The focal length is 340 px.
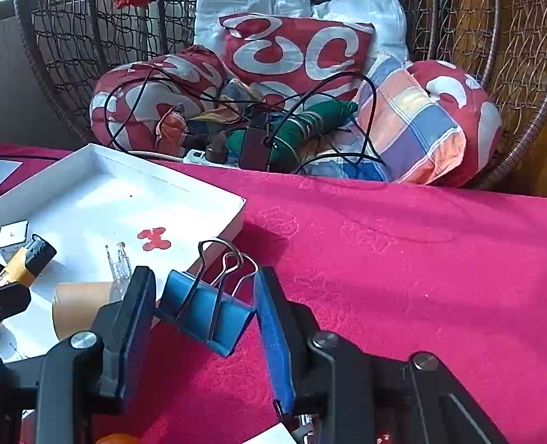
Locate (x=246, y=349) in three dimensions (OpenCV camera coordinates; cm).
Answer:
(-1.8, 10.2, 26.1)

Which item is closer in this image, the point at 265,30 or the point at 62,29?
the point at 62,29

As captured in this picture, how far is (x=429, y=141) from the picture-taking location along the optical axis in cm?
43.5

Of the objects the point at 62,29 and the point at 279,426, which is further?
the point at 62,29

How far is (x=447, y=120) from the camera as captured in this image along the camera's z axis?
0.41m

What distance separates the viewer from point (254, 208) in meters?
0.40

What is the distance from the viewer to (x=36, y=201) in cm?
35.8

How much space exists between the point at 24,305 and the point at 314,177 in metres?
0.37

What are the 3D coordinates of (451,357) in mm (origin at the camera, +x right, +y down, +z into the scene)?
(159, 119, 253)

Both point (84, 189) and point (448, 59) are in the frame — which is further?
point (448, 59)

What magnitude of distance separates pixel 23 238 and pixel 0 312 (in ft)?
0.50

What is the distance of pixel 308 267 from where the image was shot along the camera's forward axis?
13.06 inches

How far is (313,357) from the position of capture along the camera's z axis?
82 mm

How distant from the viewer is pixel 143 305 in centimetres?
9.5

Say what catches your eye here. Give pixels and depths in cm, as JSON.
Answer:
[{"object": "fuzzy magenta tablecloth", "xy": [402, 283], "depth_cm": 31.8}, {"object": "blue binder clip", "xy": [208, 313], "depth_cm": 12.0}]

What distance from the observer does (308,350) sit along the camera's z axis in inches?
3.27

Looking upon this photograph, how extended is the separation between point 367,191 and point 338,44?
1.606ft

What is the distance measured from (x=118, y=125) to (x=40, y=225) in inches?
8.01
